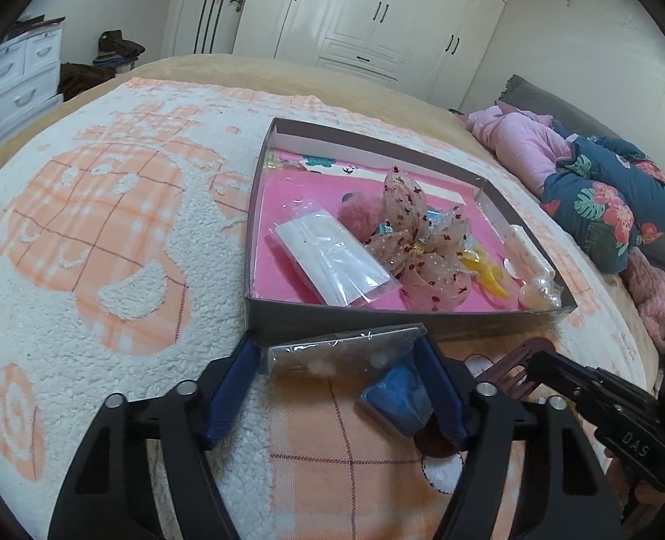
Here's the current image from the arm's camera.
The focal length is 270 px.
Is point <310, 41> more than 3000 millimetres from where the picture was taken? no
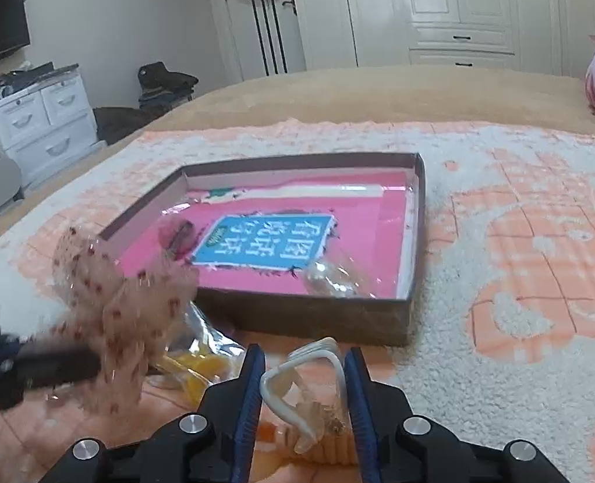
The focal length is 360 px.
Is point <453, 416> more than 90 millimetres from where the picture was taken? yes
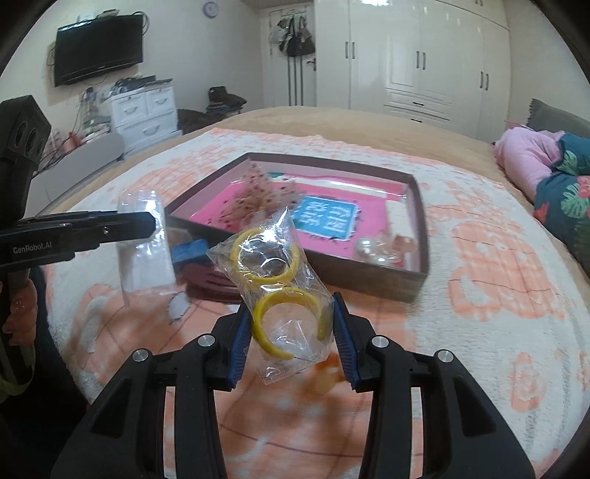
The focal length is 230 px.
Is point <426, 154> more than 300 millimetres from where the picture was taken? yes
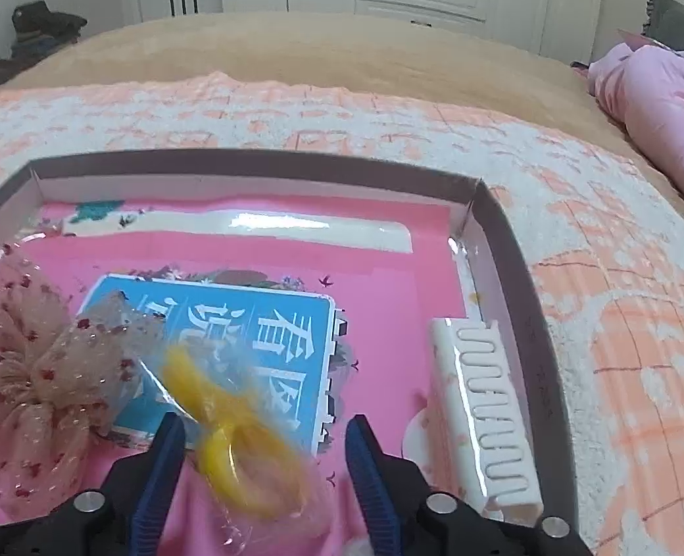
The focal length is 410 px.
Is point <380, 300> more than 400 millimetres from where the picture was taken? no
